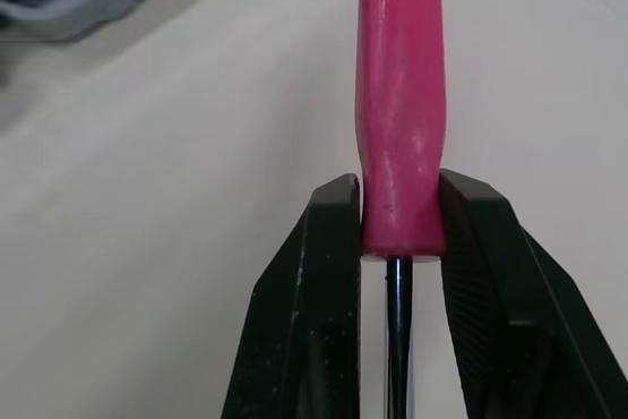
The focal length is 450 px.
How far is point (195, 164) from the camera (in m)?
0.162
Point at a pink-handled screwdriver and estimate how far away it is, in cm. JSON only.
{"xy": [398, 90], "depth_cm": 9.9}
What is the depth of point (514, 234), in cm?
6.9
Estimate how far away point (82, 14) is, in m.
0.165
